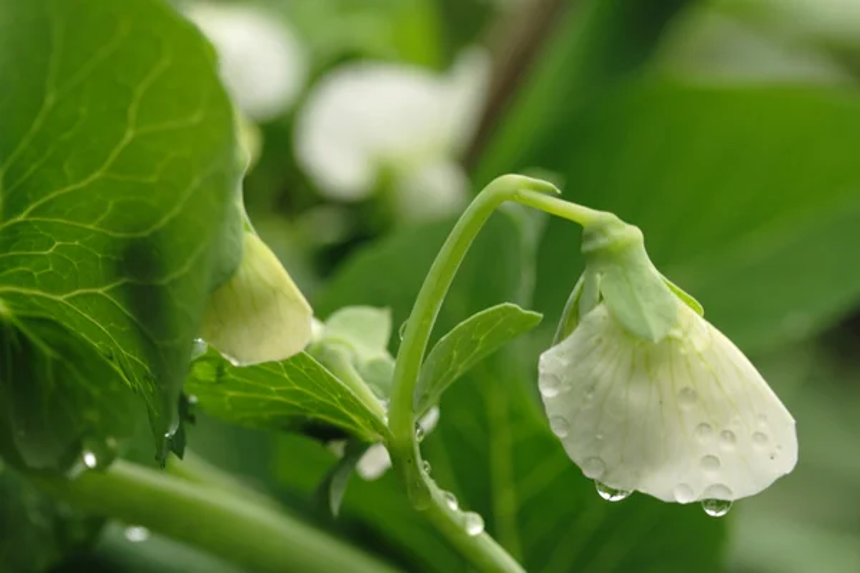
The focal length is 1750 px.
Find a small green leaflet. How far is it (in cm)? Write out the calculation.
Location: (283, 397)
Edges: (189, 377), (384, 421)
Size in the image = sqrt((384 - 189)^2 + (421 - 377)^2) = 200 px
Physical size ≈ 1.9 cm
Distance = focal length * physical size / size in the image = 1750 * 1.9 / 200 = 16.6 cm
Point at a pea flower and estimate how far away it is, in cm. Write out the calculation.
Location: (657, 388)
Edges: (585, 234), (743, 494)
Size in the image = sqrt((743 - 585)^2 + (494 - 234)^2) = 304 px
Physical size ≈ 2.6 cm
Distance = focal length * physical size / size in the image = 1750 * 2.6 / 304 = 15.0 cm
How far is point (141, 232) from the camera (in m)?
0.15
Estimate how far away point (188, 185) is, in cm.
14.0
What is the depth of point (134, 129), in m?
0.14
